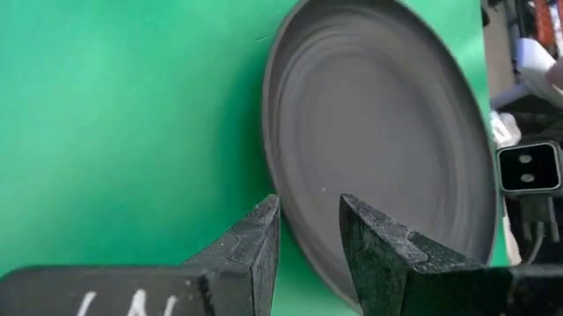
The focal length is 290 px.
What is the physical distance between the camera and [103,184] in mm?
98

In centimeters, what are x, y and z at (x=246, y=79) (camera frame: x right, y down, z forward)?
(-1.9, -4.1, 14.2)

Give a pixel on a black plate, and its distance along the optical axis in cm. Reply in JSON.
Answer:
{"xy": [378, 132], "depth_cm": 18.2}

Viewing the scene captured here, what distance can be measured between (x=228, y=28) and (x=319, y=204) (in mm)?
101

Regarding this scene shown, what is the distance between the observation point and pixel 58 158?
0.092m

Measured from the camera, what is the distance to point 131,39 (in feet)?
0.377

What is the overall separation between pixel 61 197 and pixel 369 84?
6.72 inches

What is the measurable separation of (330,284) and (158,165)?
0.083 metres

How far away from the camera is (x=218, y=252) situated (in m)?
0.063

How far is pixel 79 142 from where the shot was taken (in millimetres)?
97

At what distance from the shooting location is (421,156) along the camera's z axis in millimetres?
199

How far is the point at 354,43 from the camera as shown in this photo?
0.182m

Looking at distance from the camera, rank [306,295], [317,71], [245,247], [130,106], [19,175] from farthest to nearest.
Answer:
[317,71]
[306,295]
[130,106]
[19,175]
[245,247]

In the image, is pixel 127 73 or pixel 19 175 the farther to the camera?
pixel 127 73

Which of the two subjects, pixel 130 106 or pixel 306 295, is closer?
pixel 130 106

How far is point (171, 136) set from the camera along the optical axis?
0.373ft

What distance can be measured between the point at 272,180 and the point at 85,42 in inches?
3.44

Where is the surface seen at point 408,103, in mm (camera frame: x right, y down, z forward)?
(89, -41, 203)
